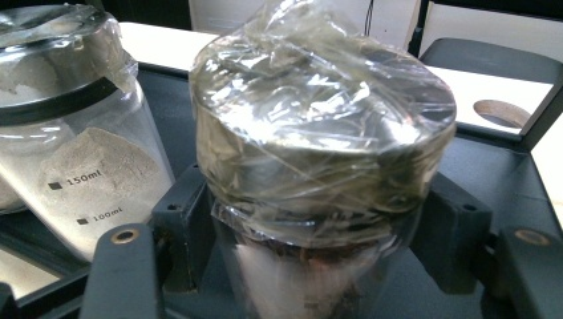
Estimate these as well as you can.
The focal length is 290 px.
Need the farther of pixel x=401, y=205 and pixel x=519, y=161 from the camera.
A) pixel x=519, y=161
B) pixel x=401, y=205
Answer: A
what depth is pixel x=193, y=217 at
A) 3.1 inches
B) 18.6 inches
C) 10.3 inches
D) 5.7 inches
Answer: A
Work out whether pixel x=450, y=28 or pixel x=276, y=173 is the more distant one.
A) pixel x=450, y=28
B) pixel x=276, y=173
Answer: A
What's the z-distance of pixel x=361, y=174 from the camera?
A) 2.5 inches
B) 4.8 inches
Answer: A
Along the viewing direction, how far away is pixel x=363, y=247?
A) 4.3 inches
B) 2.0 inches
C) 1.3 inches
D) 2.9 inches
Answer: D
Quick check: how far is pixel x=519, y=161 from pixel x=401, y=205?
A) 24.6 inches
B) 51.0 inches
C) 105.7 inches
D) 11.9 inches
Answer: D
